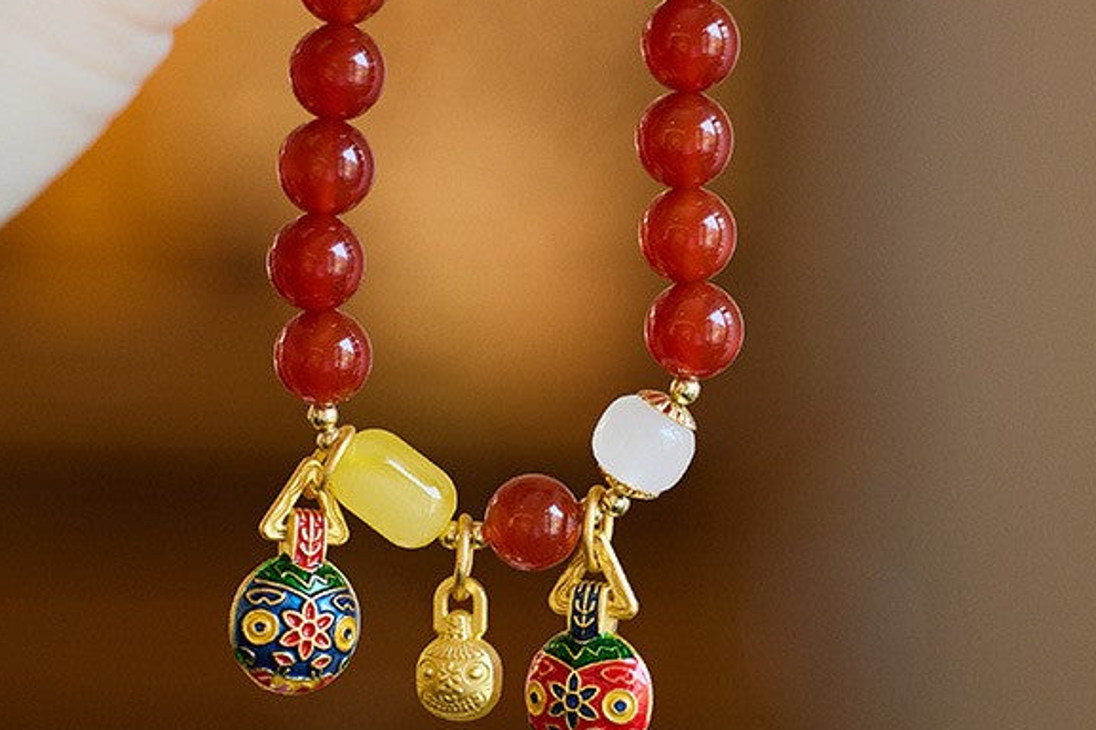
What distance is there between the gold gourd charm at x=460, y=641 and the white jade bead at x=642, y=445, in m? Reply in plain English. The straight-line distance between the gold gourd charm at x=460, y=641 and the white jade bead at x=642, y=445 is 0.022 m.
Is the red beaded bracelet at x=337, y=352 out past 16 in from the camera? no
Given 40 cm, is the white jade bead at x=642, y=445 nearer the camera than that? yes
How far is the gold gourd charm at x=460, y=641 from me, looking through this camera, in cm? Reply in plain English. The gold gourd charm at x=460, y=641 sits 25.0 cm from the camera.
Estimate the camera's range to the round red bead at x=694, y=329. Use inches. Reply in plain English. The distance from the camera to the round red bead at x=694, y=329 is 9.9 in.
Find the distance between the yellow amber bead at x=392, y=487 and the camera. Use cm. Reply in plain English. The depth of the yellow amber bead at x=392, y=487 is 24.9 cm.
